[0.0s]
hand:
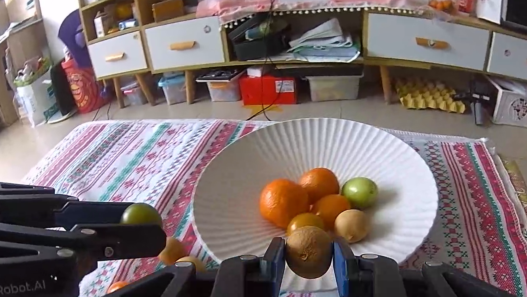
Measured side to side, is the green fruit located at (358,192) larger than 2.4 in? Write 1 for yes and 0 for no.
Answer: 0
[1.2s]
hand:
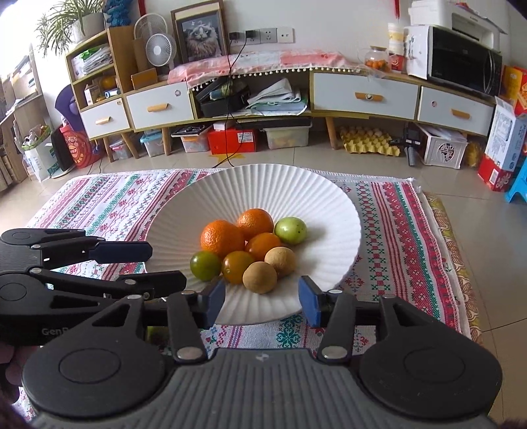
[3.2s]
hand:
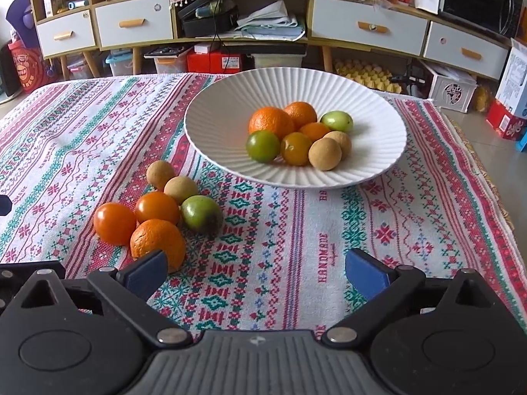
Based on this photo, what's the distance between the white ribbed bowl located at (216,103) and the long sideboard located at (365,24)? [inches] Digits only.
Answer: 37.3
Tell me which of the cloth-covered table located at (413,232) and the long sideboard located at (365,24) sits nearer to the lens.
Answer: cloth-covered table
